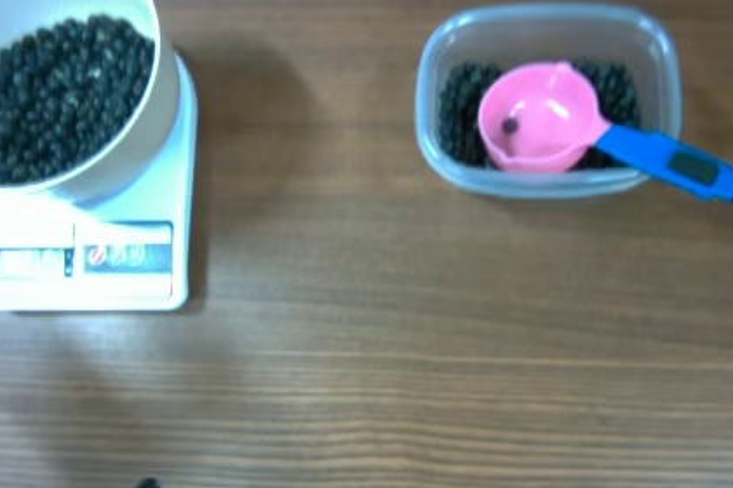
### Which edge of the photo, right or left, is the pink scoop at pixel <540, 101> farther from?
left

### The bowl at pixel <511, 35> should sit in the middle of the final image. Trimming is not allowed, only adding canvas: which side, right or left?
right

